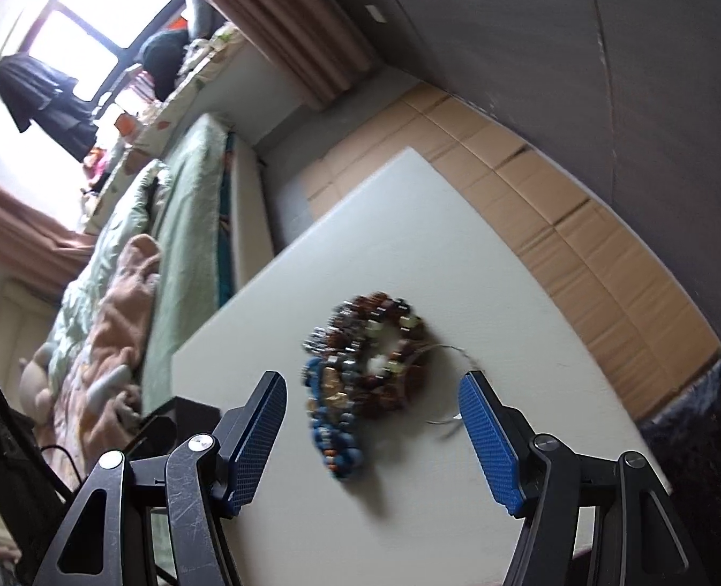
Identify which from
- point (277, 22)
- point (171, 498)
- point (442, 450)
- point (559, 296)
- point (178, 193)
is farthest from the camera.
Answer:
point (277, 22)

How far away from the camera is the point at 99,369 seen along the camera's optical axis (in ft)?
1.513

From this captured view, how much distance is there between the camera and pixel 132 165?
4.586ft

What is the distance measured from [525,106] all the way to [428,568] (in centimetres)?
85.4

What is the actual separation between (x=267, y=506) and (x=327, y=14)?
168.4cm

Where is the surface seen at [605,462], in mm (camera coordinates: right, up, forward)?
(69, -48, 65)

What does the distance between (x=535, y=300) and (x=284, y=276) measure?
9.87 inches

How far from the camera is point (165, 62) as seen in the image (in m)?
1.289

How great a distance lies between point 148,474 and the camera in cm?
6.2

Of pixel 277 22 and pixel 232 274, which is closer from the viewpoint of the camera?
pixel 232 274

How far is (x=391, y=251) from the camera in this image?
10.78 inches

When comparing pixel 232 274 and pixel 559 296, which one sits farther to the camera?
pixel 232 274

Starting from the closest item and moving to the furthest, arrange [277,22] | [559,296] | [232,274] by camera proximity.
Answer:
[559,296] < [232,274] < [277,22]

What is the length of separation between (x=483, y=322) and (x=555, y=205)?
0.618 meters

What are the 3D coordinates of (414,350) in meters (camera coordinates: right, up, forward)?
(0.034, -0.037, 0.206)

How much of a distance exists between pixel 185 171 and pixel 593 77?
112.3 cm

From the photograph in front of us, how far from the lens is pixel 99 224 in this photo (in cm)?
153.7

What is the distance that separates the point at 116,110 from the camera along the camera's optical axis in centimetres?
125.0

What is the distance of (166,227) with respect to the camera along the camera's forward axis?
2.473ft

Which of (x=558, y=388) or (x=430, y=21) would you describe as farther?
(x=430, y=21)

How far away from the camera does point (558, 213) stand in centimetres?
63.3

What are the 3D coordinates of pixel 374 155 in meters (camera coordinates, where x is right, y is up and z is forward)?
(0.047, 0.495, 1.113)

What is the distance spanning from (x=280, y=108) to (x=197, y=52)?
23.58 inches
